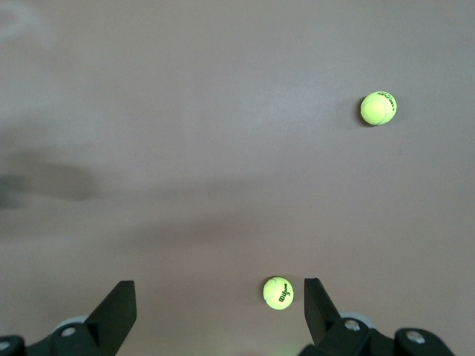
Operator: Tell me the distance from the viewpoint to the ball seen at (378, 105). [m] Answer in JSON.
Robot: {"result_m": 0.562}
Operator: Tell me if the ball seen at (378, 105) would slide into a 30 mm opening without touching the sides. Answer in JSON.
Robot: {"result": false}
